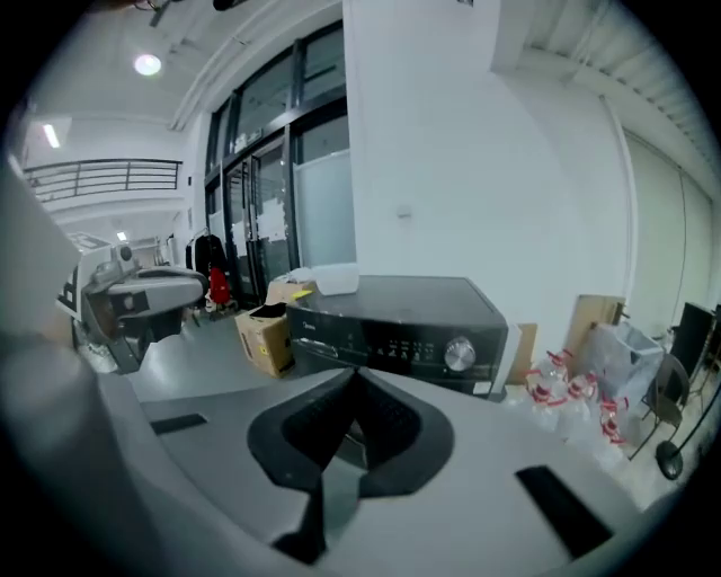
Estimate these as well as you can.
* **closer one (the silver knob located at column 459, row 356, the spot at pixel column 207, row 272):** The silver knob located at column 459, row 356
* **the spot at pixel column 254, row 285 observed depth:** 257 centimetres
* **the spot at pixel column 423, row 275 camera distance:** 119 centimetres
